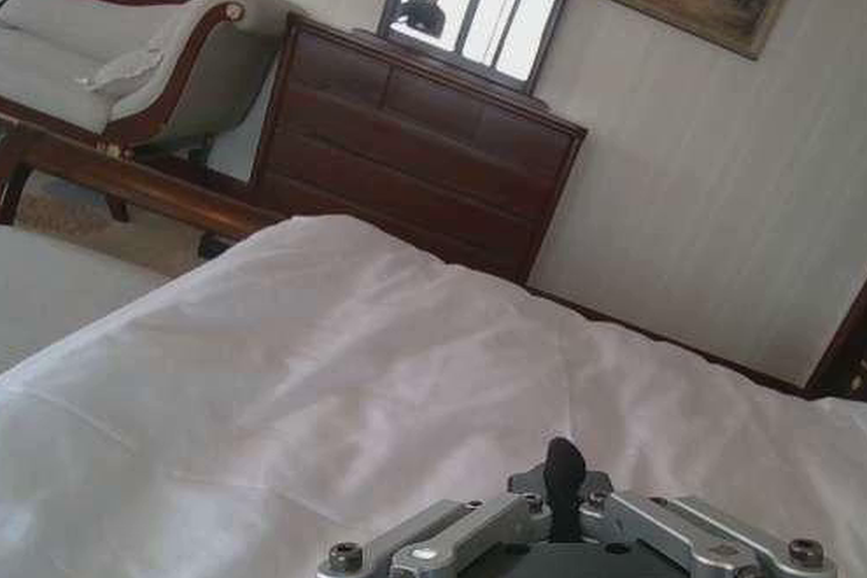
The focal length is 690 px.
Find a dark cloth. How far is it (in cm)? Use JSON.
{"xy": [426, 18], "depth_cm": 288.1}
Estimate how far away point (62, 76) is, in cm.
237.2
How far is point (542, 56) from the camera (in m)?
2.916
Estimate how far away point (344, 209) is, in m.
2.697
